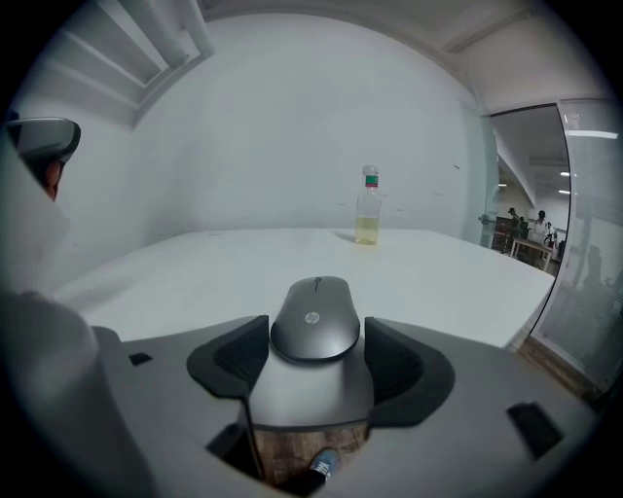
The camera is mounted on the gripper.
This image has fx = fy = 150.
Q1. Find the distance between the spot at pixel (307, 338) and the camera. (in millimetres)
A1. 81 mm.

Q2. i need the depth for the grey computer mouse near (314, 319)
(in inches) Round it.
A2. 4 in.

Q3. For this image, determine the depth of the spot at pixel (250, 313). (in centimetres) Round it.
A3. 13 cm.

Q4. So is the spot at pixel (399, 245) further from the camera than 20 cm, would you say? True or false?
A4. True.

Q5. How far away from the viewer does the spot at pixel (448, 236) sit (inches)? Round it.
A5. 20 in.

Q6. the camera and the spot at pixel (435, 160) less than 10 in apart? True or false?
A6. False.

